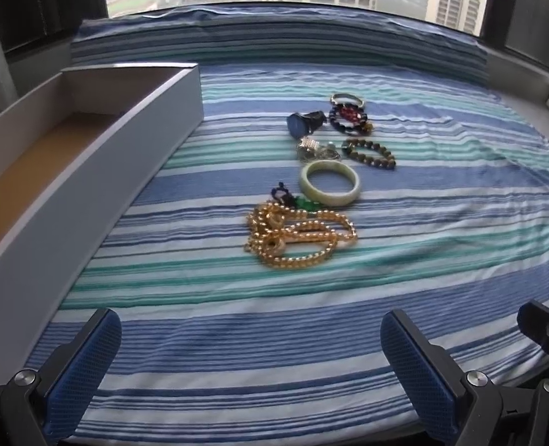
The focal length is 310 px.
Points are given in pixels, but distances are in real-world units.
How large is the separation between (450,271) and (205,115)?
0.44 m

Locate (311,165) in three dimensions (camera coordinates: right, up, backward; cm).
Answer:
(4.8, 7.4, -39.5)

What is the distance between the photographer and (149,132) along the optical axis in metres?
0.35

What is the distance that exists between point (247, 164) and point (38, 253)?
27.8cm

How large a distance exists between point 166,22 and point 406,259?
2.357 feet

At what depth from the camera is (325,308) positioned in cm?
27.4

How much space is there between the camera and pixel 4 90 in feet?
1.80

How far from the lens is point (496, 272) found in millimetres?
304

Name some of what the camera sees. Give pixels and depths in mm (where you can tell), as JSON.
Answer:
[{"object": "watch", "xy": [304, 122], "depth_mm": 431}, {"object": "striped bed", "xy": [427, 212], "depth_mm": 365}, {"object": "gold bead necklace", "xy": [299, 237]}, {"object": "long white box", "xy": [60, 212], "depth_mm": 236}, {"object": "pale jade bangle", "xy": [329, 183]}]

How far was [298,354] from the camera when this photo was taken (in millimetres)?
244

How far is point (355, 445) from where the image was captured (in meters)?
0.20

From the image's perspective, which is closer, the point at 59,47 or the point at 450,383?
the point at 450,383

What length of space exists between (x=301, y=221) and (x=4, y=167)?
0.51 meters

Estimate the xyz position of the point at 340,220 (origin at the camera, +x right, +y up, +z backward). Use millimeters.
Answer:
(75, 3, -347)

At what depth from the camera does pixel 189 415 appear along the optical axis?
7.97 inches

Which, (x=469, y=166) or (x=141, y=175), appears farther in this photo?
(x=469, y=166)

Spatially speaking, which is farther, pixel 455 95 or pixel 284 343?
pixel 455 95

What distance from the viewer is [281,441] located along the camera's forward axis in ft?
0.64
